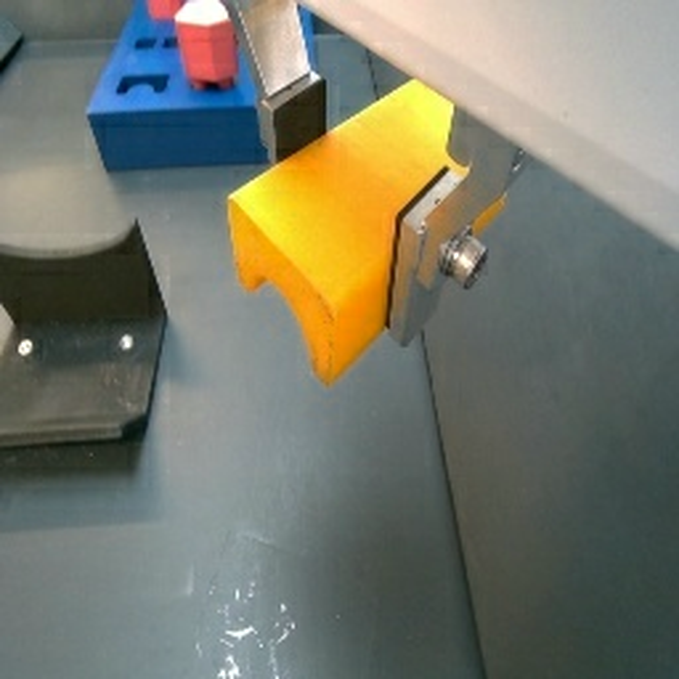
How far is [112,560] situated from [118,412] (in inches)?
3.00

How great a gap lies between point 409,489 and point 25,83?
61.0 cm

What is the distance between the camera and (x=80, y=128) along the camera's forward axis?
1.578 ft

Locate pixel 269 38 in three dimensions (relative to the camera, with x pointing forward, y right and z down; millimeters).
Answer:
(130, -20, -71)

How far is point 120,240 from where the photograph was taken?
0.287 m

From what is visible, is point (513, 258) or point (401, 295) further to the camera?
point (513, 258)

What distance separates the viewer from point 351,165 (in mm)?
139

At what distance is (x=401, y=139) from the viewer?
0.482ft

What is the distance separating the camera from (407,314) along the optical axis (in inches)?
5.04

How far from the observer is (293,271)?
119 millimetres

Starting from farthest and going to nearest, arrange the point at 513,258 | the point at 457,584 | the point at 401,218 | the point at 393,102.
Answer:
1. the point at 513,258
2. the point at 457,584
3. the point at 393,102
4. the point at 401,218

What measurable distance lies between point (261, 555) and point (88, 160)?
387 millimetres

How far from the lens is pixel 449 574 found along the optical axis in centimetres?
24.5

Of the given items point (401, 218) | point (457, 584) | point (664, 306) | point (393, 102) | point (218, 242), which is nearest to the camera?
point (401, 218)

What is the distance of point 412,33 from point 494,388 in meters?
0.214

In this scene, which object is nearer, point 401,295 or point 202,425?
point 401,295

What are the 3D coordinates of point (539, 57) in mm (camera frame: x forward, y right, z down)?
(62, 31, -32)

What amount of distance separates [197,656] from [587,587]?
19.9 centimetres

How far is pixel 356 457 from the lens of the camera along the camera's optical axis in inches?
11.07

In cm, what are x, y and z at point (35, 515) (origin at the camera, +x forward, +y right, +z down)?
(25.9, -18.7, 8.4)

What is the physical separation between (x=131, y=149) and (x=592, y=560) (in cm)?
46.4

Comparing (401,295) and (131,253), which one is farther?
(131,253)

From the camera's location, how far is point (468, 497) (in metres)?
0.251
